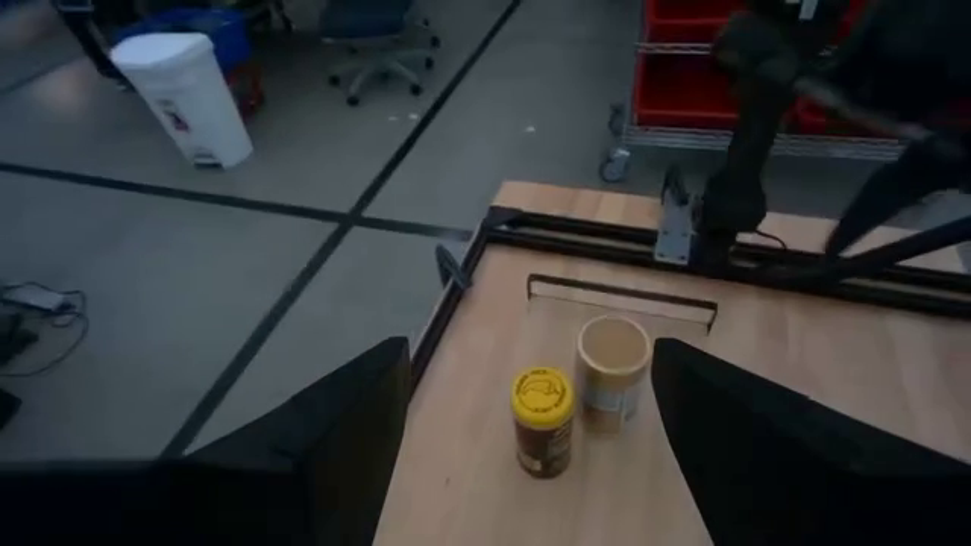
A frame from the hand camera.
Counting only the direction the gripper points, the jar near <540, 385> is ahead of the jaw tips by 226 mm.
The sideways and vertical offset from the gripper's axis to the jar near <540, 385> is 28 mm right and 149 mm down.
